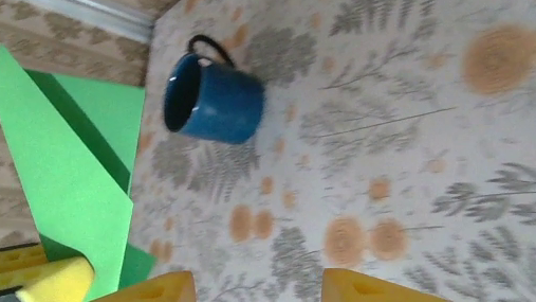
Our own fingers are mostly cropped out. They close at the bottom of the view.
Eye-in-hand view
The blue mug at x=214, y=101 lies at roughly 413 millimetres from the camera.
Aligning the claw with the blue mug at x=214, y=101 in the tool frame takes 38 millimetres left and 75 millimetres down.
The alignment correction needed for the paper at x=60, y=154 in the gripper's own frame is 98 millimetres left and 26 millimetres down.
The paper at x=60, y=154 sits 153 millimetres from the gripper's fingertips.
